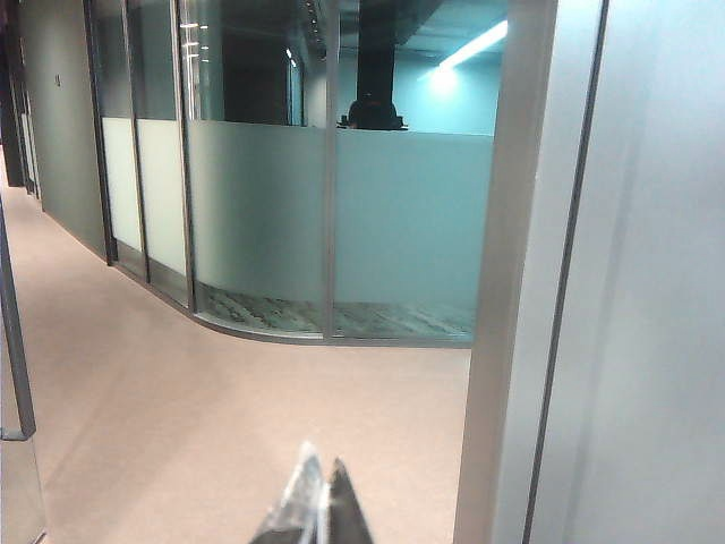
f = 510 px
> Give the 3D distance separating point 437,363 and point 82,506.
1.66 m
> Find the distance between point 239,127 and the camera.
2.71 m
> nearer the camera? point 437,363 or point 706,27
point 706,27
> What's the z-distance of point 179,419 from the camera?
2.06 m
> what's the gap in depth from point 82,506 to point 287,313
1.35 m
